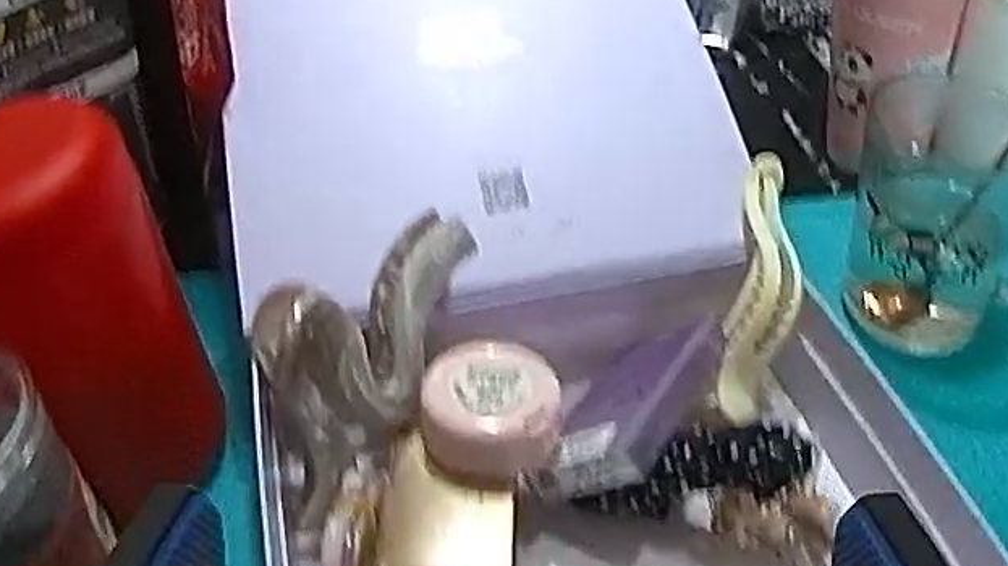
the red canister at (41, 217) is the destination; in depth from the camera, the lavender gift box at (455, 13) goes closer
Left/right direction to push the red canister at (41, 217) to the lavender gift box at (455, 13): right.
The pink round compact at (491, 400) is the target; the vertical direction the red canister at (41, 217) needs to travel in the image is down.
In this photo, the way the pink round compact at (491, 400) must go, left or right, to reach the red canister at (41, 217) is left.
The answer for where the pink round compact at (491, 400) is vertically in the image relative to the lavender gift box at (455, 13) is down.
